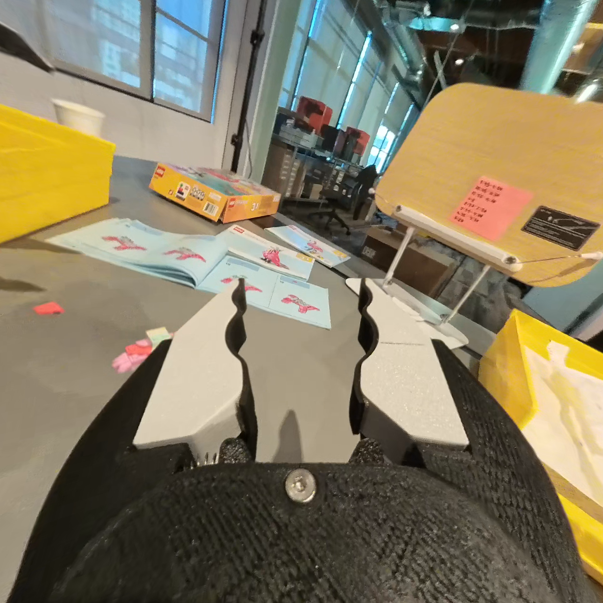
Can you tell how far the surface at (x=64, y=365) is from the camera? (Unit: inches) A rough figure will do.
The surface at (x=64, y=365) is at a depth of 8 in.
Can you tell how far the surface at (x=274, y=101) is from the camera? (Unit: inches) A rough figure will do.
The surface at (x=274, y=101) is at a depth of 128 in.
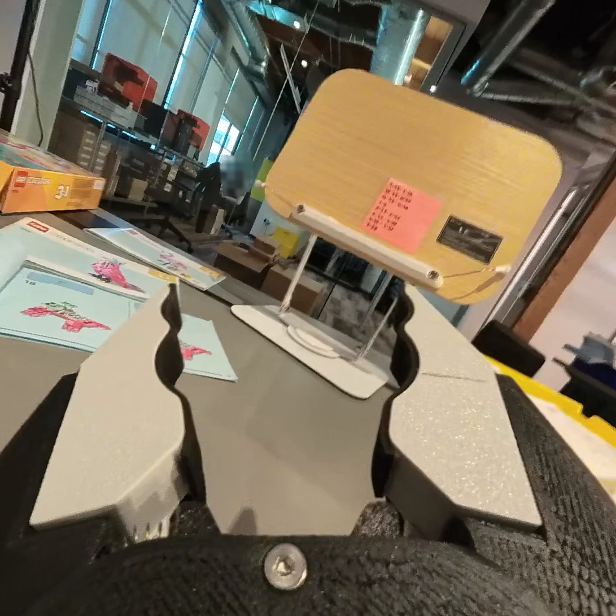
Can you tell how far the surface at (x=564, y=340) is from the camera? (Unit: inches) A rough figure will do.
The surface at (x=564, y=340) is at a depth of 176 in.
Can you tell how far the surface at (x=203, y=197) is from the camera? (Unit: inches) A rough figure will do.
The surface at (x=203, y=197) is at a depth of 151 in.
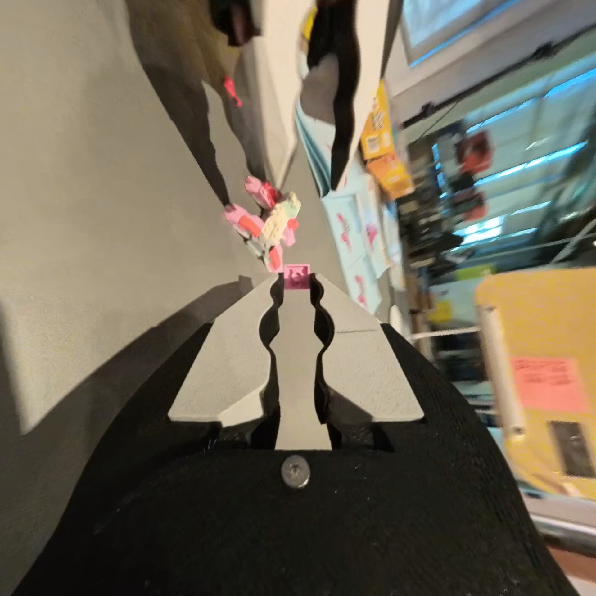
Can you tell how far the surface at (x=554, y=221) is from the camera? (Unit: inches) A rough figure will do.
The surface at (x=554, y=221) is at a depth of 196 in.
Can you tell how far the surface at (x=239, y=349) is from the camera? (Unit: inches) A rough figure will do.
The surface at (x=239, y=349) is at a depth of 3 in.
